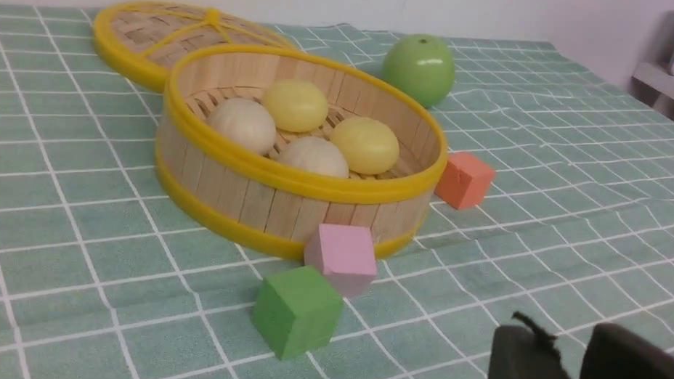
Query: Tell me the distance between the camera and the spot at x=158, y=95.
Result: 58.7 cm
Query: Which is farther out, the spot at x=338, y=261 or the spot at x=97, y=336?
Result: the spot at x=338, y=261
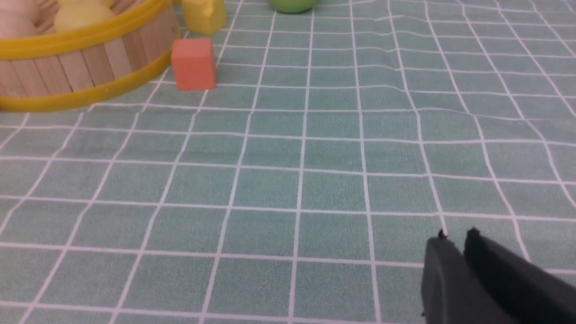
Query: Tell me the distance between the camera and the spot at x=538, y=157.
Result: 29.8 cm
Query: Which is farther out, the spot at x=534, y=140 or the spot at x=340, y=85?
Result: the spot at x=340, y=85
